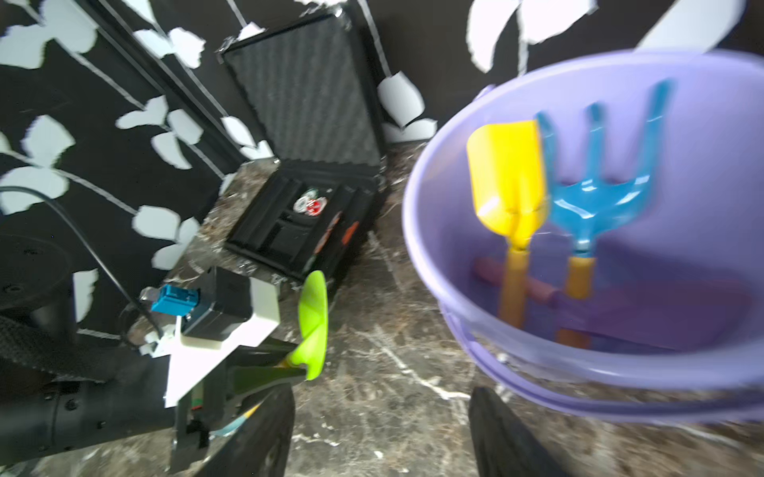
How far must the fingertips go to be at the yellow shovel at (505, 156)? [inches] approximately 8.0 inches
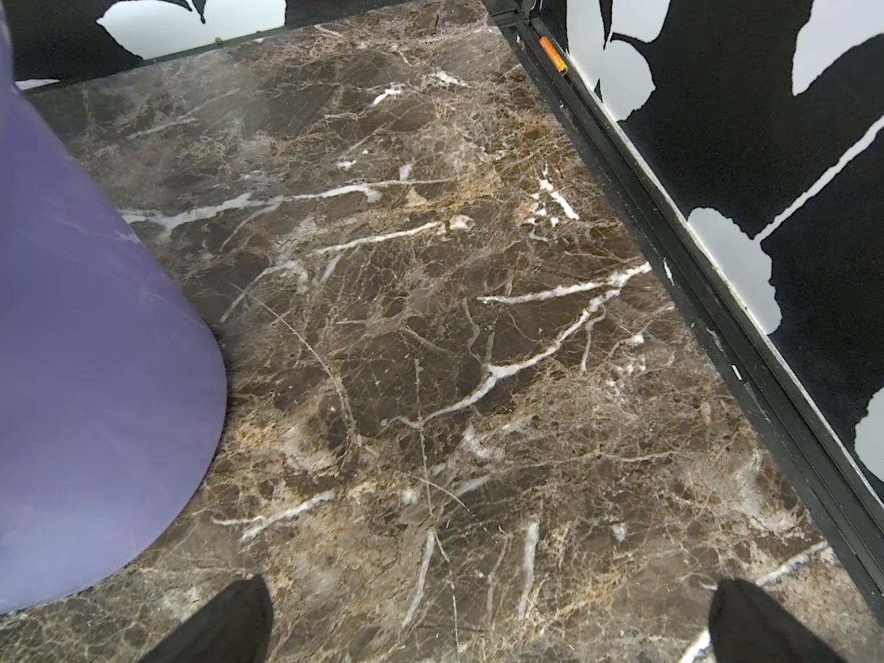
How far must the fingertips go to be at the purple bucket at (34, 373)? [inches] approximately 5.6 inches
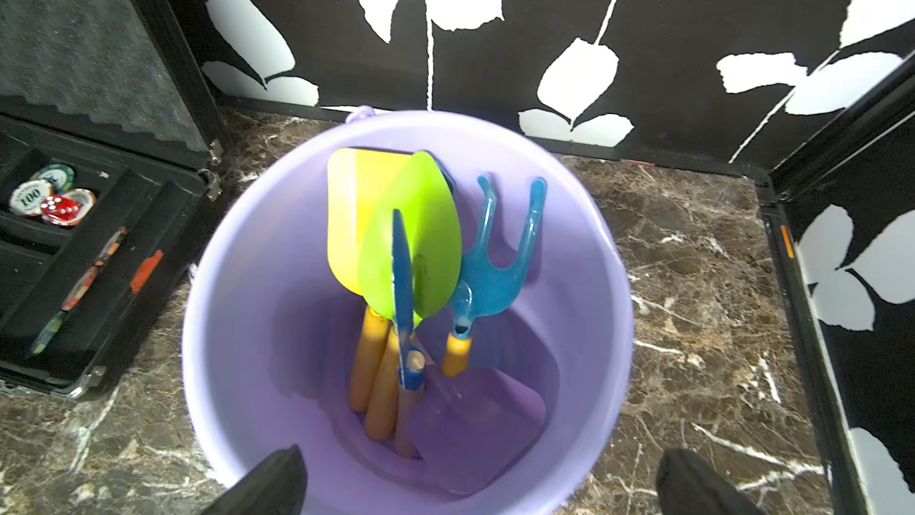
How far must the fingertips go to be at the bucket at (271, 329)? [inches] approximately 6.3 inches
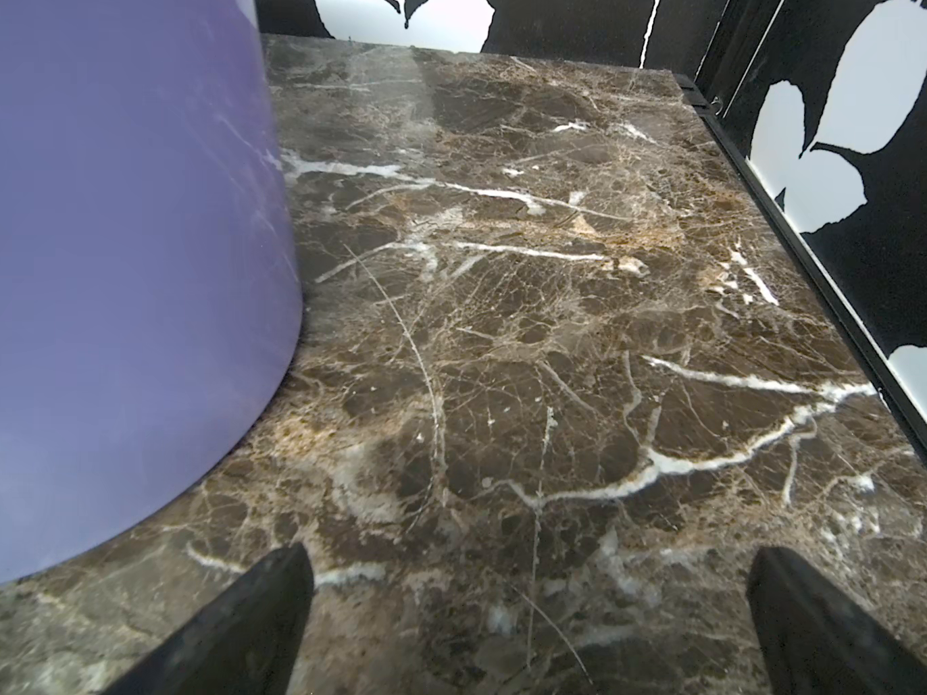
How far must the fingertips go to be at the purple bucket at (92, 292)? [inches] approximately 4.1 inches
